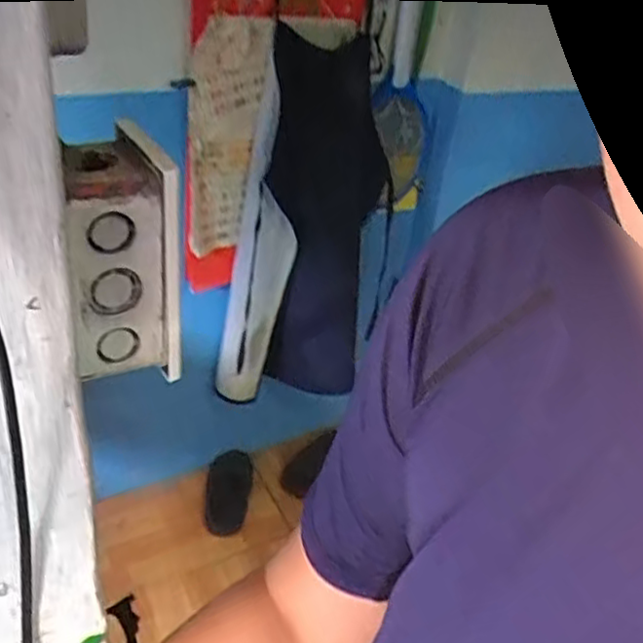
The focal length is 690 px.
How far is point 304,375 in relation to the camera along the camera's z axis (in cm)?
163.5

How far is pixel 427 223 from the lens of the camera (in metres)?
1.65

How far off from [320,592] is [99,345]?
196 mm

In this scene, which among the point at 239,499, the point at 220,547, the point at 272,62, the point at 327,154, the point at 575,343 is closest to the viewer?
the point at 575,343

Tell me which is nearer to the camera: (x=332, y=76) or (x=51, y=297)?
(x=51, y=297)

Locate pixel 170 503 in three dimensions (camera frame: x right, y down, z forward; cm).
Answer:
(-38.7, 46.8, 176.8)

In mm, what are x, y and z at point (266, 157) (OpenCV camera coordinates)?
(-107, -320, 1340)

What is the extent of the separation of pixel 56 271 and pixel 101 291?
0.175 ft

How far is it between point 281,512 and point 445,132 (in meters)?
0.97

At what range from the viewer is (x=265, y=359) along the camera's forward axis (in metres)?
1.62

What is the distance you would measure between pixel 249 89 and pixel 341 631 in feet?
3.58

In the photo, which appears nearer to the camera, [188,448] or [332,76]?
[332,76]

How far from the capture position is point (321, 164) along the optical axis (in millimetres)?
1427

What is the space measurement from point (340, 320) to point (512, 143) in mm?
547

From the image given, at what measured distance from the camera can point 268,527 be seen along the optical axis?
1.65 m

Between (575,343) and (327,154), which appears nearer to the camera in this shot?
(575,343)

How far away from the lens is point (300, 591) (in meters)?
0.40

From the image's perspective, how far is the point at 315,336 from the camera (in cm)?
160.1

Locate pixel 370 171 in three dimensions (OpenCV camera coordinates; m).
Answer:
(0.107, -0.325, 1.492)

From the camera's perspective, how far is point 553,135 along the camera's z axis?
146.6cm

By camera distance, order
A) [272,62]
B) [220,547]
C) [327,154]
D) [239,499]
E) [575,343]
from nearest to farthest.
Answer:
[575,343] < [272,62] < [327,154] < [220,547] < [239,499]

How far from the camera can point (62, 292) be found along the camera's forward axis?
0.27 metres

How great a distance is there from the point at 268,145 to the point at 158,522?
985 mm
